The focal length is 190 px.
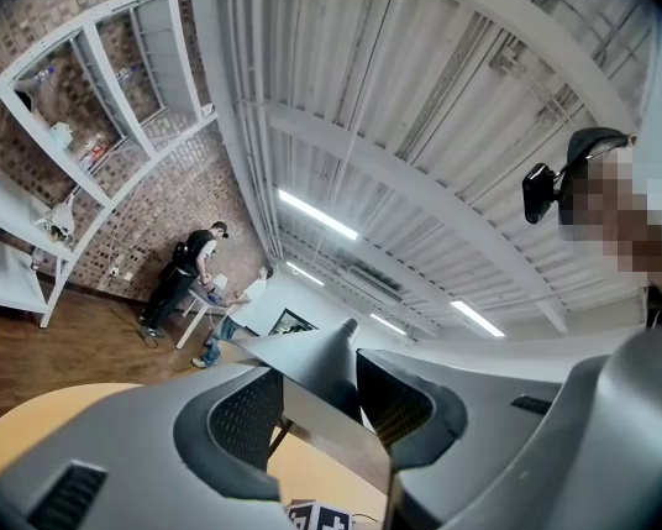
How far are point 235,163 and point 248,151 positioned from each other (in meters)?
0.30

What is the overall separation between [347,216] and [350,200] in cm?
37.7

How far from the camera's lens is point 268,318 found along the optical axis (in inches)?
204.48

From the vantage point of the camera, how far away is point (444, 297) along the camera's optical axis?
324.1 cm

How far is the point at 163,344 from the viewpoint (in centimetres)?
165.5

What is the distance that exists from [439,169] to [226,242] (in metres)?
3.48

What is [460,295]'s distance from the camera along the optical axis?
3109 millimetres

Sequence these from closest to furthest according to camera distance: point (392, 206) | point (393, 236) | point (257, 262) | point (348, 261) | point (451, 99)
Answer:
point (451, 99) < point (392, 206) < point (393, 236) < point (348, 261) < point (257, 262)

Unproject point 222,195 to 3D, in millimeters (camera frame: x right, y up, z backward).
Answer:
(-1621, 1029, -2441)

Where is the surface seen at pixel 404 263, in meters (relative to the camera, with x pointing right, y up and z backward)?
(1.337, 0.016, -3.267)

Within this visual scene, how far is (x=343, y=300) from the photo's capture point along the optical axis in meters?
5.28

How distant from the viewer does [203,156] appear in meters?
1.73

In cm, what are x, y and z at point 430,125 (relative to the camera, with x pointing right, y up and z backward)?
(86.4, 118.7, -124.9)

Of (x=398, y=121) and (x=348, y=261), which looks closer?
(x=398, y=121)

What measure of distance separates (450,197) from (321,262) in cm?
343.7

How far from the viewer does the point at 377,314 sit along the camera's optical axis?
5.13 meters

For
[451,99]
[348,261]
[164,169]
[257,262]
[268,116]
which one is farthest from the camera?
[257,262]

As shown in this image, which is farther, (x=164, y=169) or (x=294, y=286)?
(x=294, y=286)

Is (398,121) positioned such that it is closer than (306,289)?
Yes

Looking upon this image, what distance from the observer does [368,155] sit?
1.66 meters

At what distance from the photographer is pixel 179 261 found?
183.5cm

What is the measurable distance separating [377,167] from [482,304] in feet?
10.42

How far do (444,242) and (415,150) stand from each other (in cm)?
134.5
